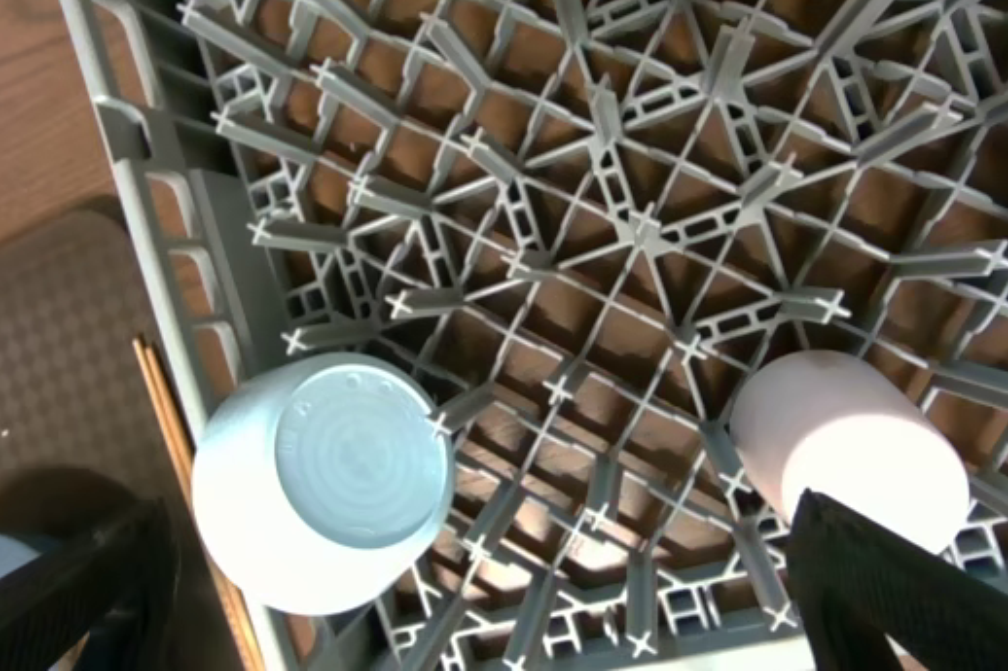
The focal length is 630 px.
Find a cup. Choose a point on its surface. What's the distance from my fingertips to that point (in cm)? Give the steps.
Where the fingertips would meet: pixel (486, 549), depth ≈ 9.5 cm
Cup: pixel (833, 436), depth ≈ 21.4 cm
Forward = object depth − fingertip depth = 21.4 − 9.5 = 11.9 cm
Right of the fingertips ≈ 11.8 cm
Down from the fingertips ≈ 0.6 cm
Straight-line distance = √(forward² + right² + down²) = √(11.9² + 11.8² + 0.6²) = 16.8 cm
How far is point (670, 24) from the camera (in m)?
0.310
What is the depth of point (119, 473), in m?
0.414
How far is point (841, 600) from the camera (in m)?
0.076
